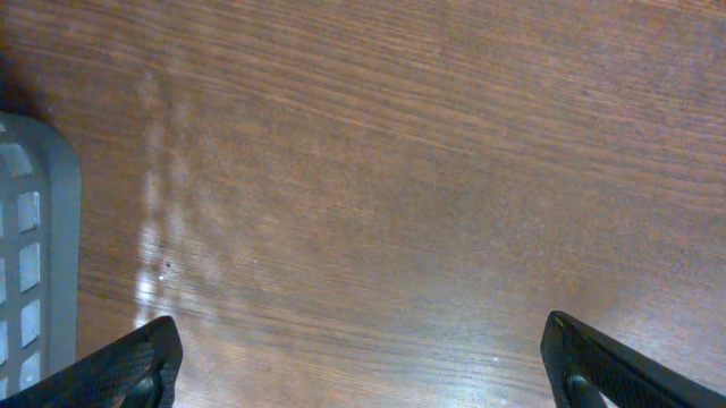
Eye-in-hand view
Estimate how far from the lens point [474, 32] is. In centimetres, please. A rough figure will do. 22
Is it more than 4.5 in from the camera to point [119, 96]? Yes.
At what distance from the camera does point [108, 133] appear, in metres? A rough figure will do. 0.24
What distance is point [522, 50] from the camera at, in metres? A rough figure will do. 0.22
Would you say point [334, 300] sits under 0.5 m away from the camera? Yes.
